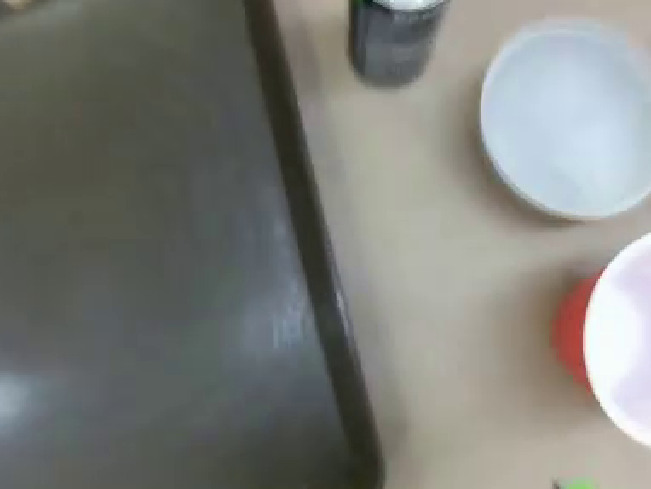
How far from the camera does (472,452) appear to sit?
336 millimetres

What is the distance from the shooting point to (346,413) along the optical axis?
0.33 m

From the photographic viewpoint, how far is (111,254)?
0.34 metres

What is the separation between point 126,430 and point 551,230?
0.27 m

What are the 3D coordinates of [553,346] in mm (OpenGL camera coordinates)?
(130, -58, -334)

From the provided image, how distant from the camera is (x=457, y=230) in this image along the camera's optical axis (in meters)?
0.35

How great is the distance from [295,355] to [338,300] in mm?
39

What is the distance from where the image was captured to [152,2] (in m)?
0.36

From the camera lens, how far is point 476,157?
1.140ft

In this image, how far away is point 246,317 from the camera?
342mm

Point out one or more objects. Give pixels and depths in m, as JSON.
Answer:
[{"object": "grey-blue bowl", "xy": [575, 118], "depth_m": 0.344}]

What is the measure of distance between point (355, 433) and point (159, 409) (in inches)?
4.42

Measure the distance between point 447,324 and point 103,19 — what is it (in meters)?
0.28

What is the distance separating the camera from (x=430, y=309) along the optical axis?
34.4 centimetres

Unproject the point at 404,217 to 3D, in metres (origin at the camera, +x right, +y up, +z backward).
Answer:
(0.045, 0.016, -0.349)
